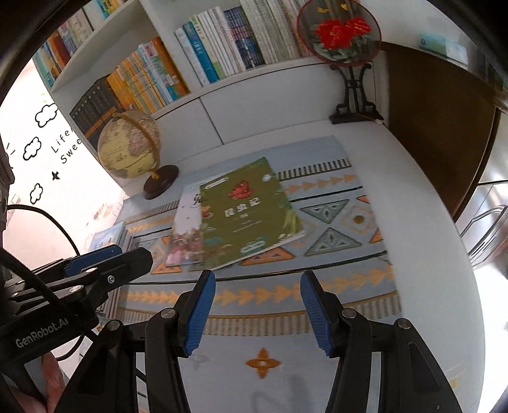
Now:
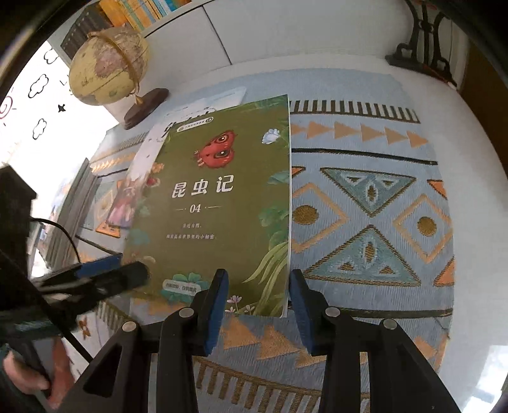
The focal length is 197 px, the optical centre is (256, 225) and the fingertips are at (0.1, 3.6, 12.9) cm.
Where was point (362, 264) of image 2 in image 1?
[329, 244]
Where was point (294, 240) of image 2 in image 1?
[295, 241]
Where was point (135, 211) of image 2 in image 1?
[193, 252]
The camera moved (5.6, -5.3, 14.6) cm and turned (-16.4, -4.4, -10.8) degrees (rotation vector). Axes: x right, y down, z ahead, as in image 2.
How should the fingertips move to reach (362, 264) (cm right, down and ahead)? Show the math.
Match in image 1: (329, 244)
Lens distortion: large, but it has little effect on this depth
With the camera's turn undone = (329, 244) rotated by (16.4, 4.4, 10.8) degrees = (347, 203)
Disparity in y = 203 - 264 = -61 px
Pixels from centre = 203 - 225 = -22 px
Depth = (focal length * move down - pixels from centre * move ahead) / disparity = (197 * (-5.3) - (-22) * 14.6) / (-61) = (-1044.1 - (-321.2)) / (-61) = -722.9 / (-61) = 11.9 cm
Right of the camera ≈ 7.3 cm
Down from the camera ≈ 2.7 cm
Offset = (right, down, depth) - fingertips = (7.3, 2.7, 11.9) - (0.1, 3.6, 12.9) = (7.2, -0.9, -1.0) cm
Would closing now pinch that exact spot? no
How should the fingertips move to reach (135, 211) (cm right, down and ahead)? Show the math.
Match in image 1: (193, 252)
Lens distortion: too large to triangulate
Depth ≈ 18.6 cm
Right of the camera ≈ -13.3 cm
Down from the camera ≈ -1.6 cm
Offset = (right, down, depth) - fingertips = (-13.3, -1.6, 18.6) - (0.1, 3.6, 12.9) = (-13.4, -5.2, 5.7) cm
Would closing now pinch that exact spot? no
